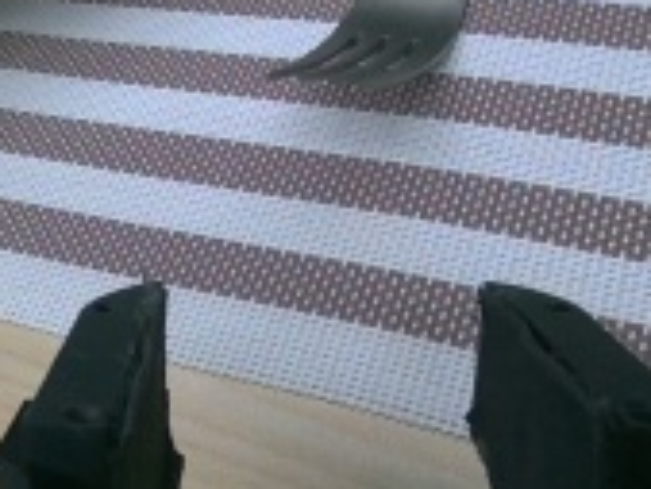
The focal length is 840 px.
How big is the depth gap between the spot at (260, 448) and the spot at (583, 360)? Answer in mm. Just about 57 mm.
Distance between the spot at (429, 448) and the spot at (260, 448) please
Answer in mm. I'd say 27 mm.
camera-to-spot at (25, 302) minus camera-to-spot at (429, 448)? Answer in mm. The spot at (25, 302) sits 26 mm further back.
Of the spot at (194, 440) and the spot at (487, 44), which sits deeper in the scene? It would be the spot at (487, 44).
How far apart are the spot at (25, 302) and the spot at (583, 360) in real space, point to point? Answer in mm. I get 114 mm.
How far is it from the spot at (98, 102) over to the spot at (487, 44)? Answer in mm. ~83 mm
At what distance from the camera does the spot at (98, 102) appear? Answer in mm. Its depth is about 182 mm.
